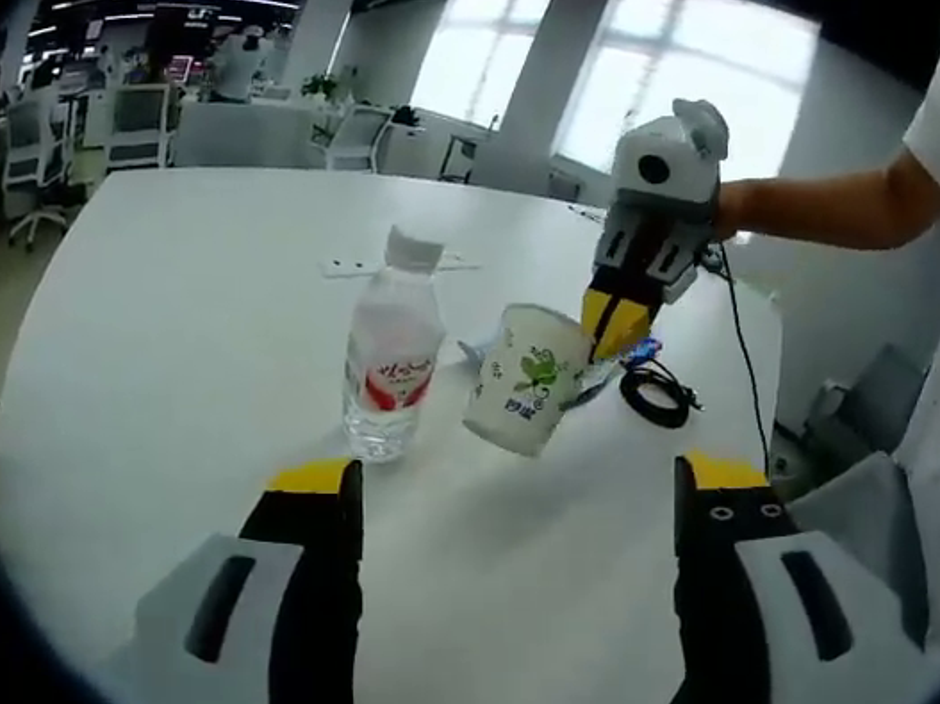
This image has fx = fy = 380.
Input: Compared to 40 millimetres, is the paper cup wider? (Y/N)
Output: Y
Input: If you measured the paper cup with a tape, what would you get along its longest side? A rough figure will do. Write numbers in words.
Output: Eighty-eight millimetres
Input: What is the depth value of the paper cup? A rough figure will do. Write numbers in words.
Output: Two hundred sixteen millimetres
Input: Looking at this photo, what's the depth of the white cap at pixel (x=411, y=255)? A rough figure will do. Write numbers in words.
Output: One hundred ninety-eight millimetres
